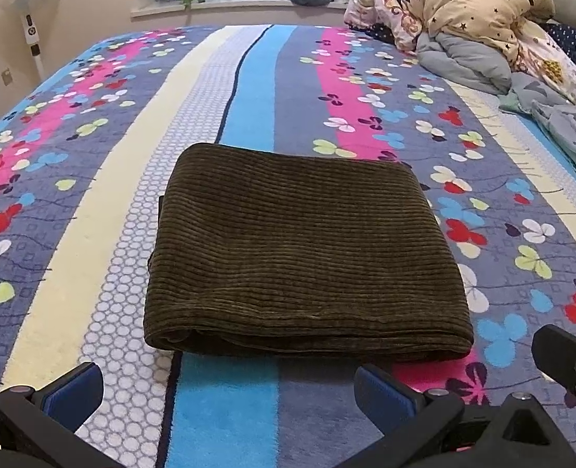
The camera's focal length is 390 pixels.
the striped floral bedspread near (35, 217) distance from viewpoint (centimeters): 50.8
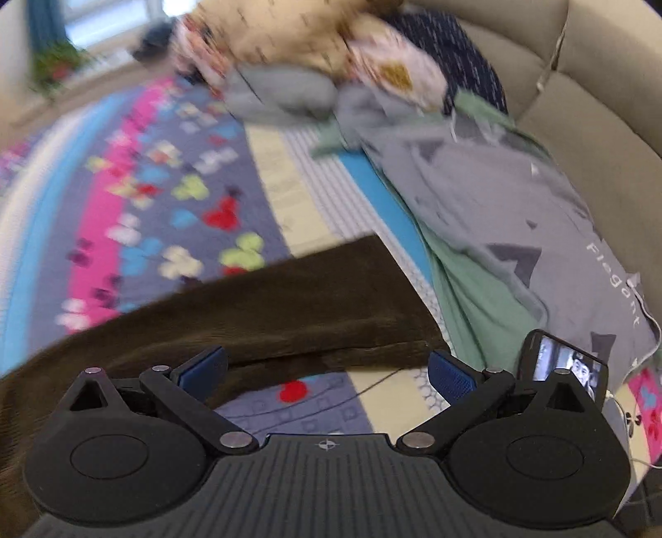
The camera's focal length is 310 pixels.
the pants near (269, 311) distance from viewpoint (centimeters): 38.2
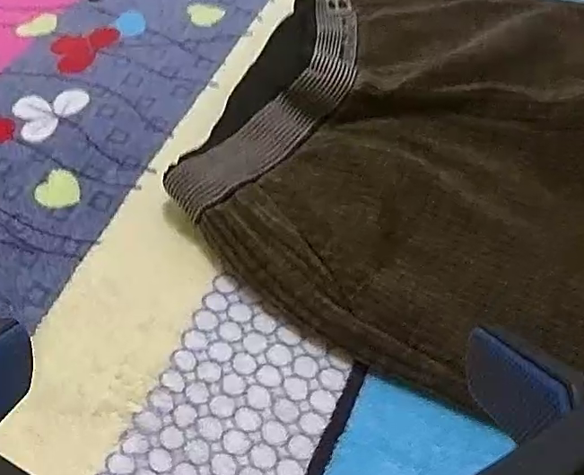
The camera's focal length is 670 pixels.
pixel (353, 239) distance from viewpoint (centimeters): 41.3
